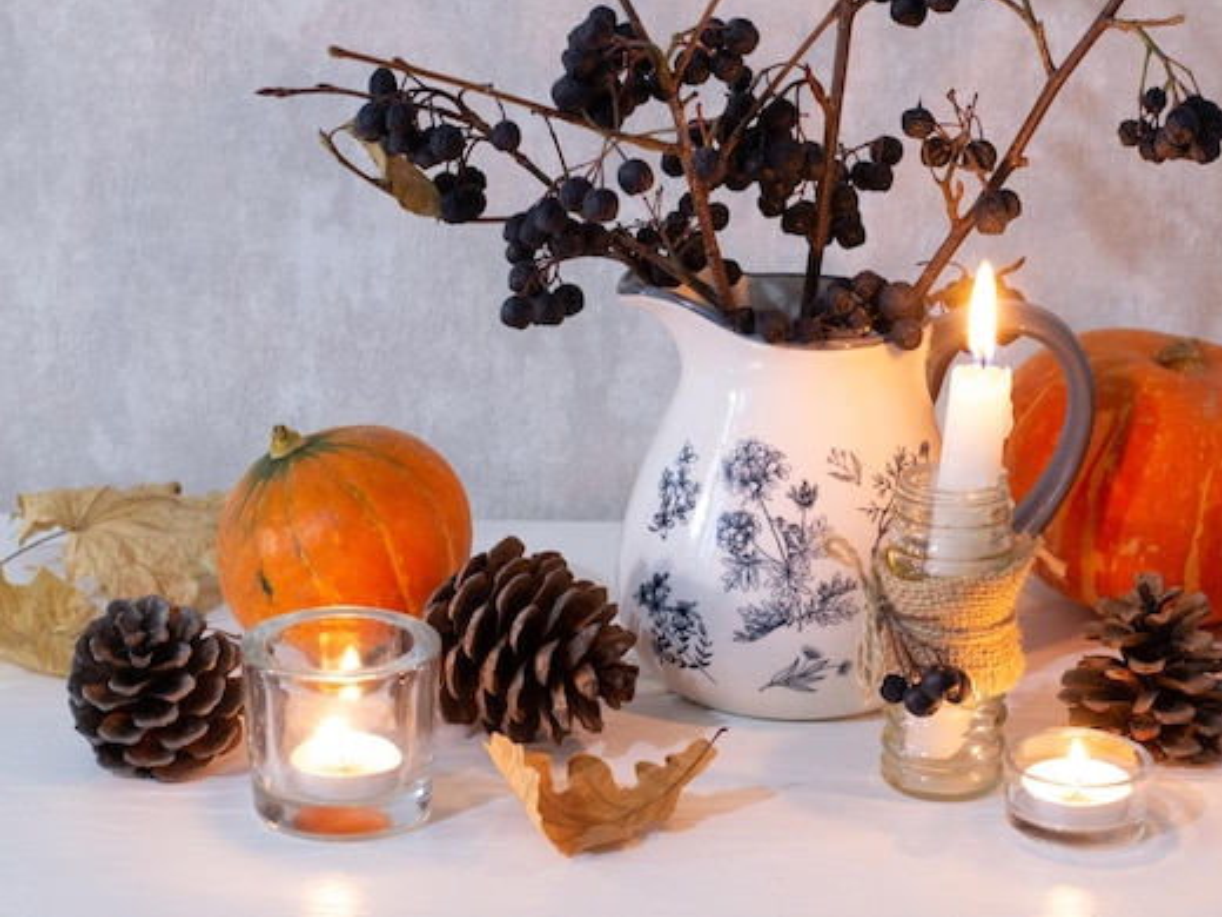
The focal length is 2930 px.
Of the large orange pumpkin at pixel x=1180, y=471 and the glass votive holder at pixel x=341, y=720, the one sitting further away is the large orange pumpkin.
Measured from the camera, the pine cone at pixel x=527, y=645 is 106.0 cm away.
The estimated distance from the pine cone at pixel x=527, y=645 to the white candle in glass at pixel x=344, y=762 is 8.6 cm.
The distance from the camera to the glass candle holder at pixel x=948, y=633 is 102.7 cm.
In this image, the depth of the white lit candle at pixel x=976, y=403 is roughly 100.9 cm.
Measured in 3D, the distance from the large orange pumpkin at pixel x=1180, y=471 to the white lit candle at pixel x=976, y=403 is 18.6 cm.
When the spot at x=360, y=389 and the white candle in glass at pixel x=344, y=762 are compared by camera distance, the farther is the spot at x=360, y=389.
